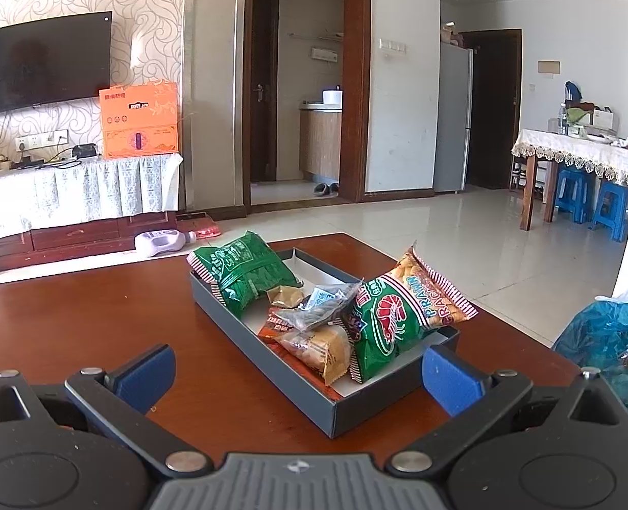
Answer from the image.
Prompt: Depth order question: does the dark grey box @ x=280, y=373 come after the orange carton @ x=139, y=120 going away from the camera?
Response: No.

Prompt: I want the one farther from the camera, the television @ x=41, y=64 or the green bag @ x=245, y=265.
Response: The television.

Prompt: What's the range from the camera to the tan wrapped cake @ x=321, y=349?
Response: 0.35m.

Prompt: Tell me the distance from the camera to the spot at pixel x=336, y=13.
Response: 3.77m.

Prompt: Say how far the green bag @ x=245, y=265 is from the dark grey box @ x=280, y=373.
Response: 0.18m.

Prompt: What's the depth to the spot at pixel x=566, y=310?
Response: 1.57m.

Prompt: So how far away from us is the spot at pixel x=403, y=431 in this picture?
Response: 0.31m.

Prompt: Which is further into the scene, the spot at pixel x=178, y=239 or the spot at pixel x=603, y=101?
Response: The spot at pixel x=603, y=101.

